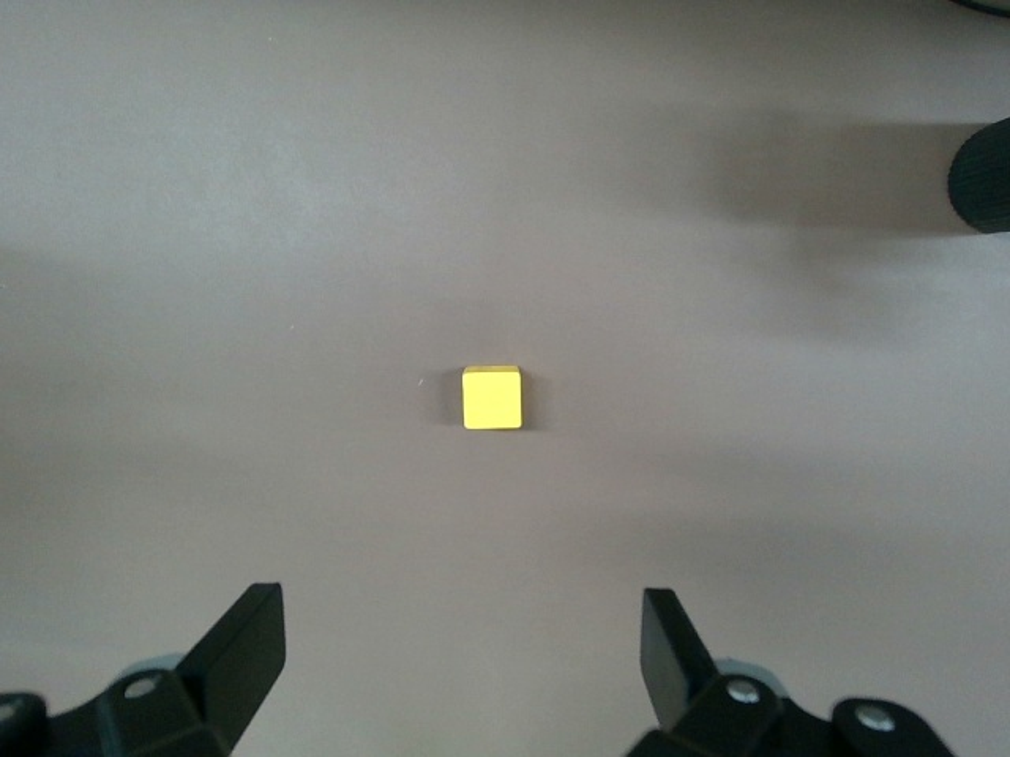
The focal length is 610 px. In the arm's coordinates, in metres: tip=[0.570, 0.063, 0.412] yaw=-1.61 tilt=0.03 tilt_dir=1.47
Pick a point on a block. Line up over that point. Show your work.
Block: at (491, 396)
Spot straight below the gripper: (505, 401)
Offset right in the picture ~ -0.012 m
Offset up in the picture ~ 0.005 m
Picture right, in the arm's axes = (cos(yaw), sin(yaw)) = (cos(-1.61), sin(-1.61)) = (-0.039, -0.999)
Picture up, in the arm's axes = (-sin(yaw), cos(yaw)) = (0.999, -0.039)
Move = offset right * picture right + offset up * picture up = -0.012 * (-0.039, -0.999) + 0.005 * (0.999, -0.039) = (0.005, 0.012) m
Target = tip + move = (0.570, 0.063) + (0.005, 0.012) = (0.575, 0.075) m
Distance to move = sqrt(0.005**2 + 0.012**2) = 0.013 m
Lined up already (within 0.02 m)? 0.013 < 0.02, so yes
